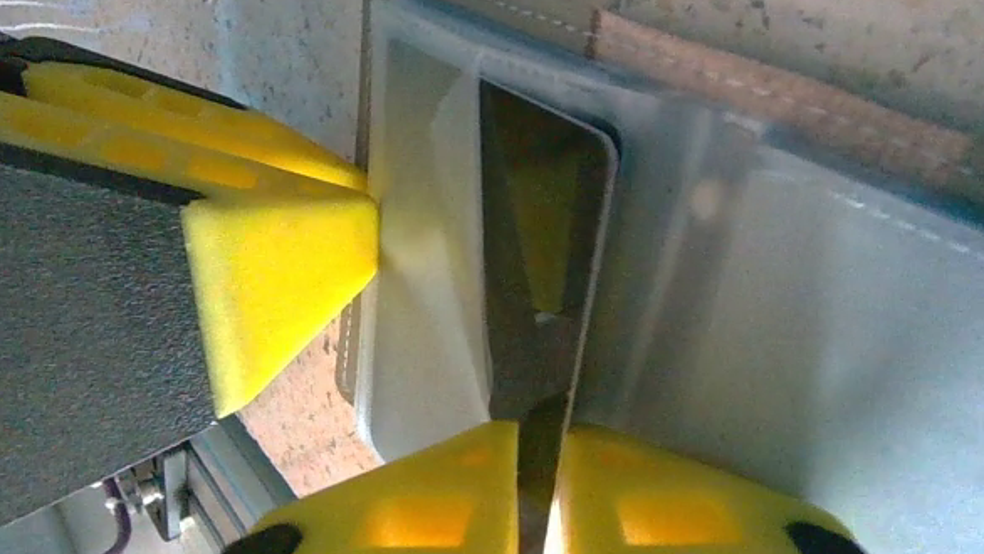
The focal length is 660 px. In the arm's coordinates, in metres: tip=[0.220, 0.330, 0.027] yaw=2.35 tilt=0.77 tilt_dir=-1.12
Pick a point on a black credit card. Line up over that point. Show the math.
Black credit card: at (553, 220)
Spot straight below the gripper: (614, 405)
Error right in the image ≈ -0.002 m
Error up in the image ≈ 0.033 m
Image right, in the arm's axes = (cos(yaw), sin(yaw)) = (cos(2.35), sin(2.35)) = (-0.703, 0.711)
Image up, in the arm's axes = (-sin(yaw), cos(yaw)) = (-0.711, -0.703)
Move = error right × image right + error up × image up = -0.002 × (-0.703, 0.711) + 0.033 × (-0.711, -0.703) = (-0.022, -0.025) m
Target = tip + move = (0.220, 0.330) + (-0.022, -0.025) = (0.198, 0.305) m
Distance to move = √((-0.022)² + (-0.025)²) = 0.033 m
Lined up already (within 0.02 m)? 0.033 ≥ 0.02, so no
